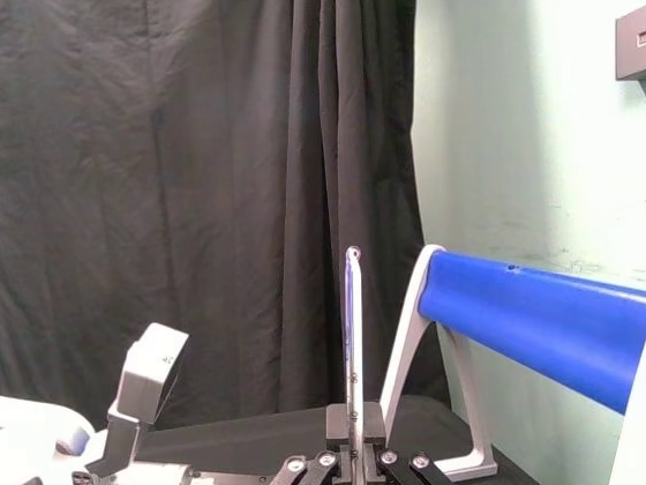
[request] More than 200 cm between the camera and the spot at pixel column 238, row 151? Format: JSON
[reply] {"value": false}
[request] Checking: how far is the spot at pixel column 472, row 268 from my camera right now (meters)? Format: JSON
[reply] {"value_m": 0.411}
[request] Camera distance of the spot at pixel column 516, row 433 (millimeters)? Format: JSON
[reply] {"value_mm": 973}
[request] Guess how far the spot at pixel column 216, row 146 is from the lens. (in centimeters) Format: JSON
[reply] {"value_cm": 118.0}
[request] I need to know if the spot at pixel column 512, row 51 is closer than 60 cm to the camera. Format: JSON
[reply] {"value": false}
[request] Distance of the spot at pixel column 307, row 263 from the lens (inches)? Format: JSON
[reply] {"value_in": 40.6}
